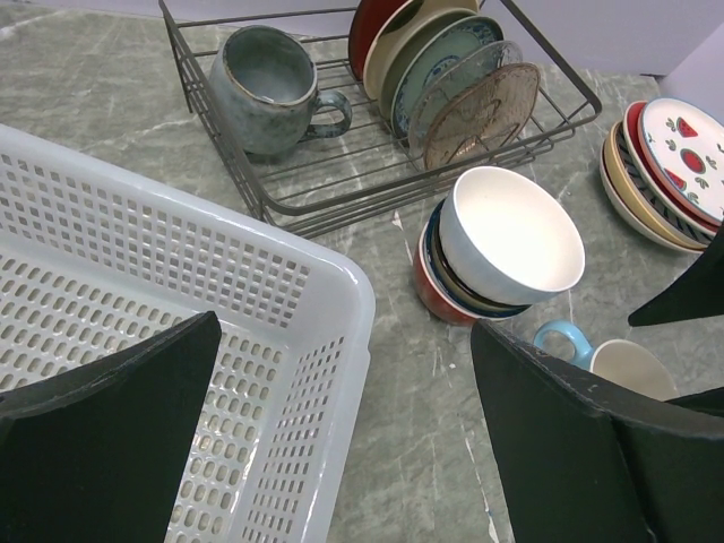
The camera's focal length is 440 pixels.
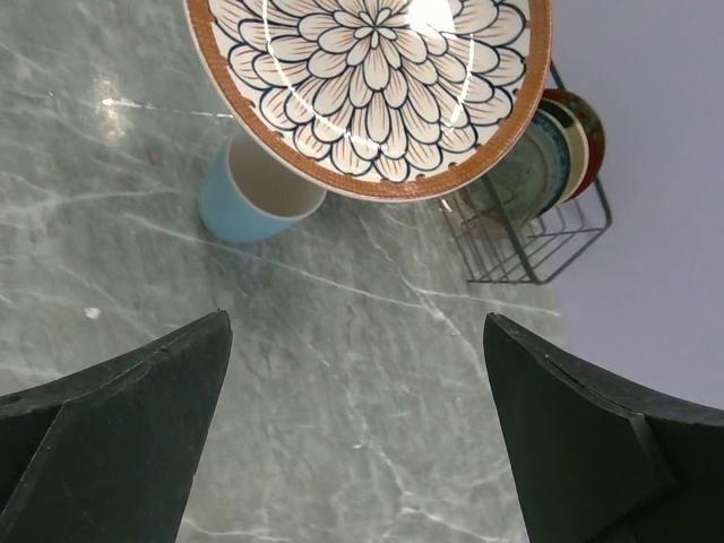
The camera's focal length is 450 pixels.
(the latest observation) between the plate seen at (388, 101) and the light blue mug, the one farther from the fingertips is the light blue mug.
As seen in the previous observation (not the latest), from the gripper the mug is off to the right.
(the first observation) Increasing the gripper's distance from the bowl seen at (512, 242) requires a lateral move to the left.
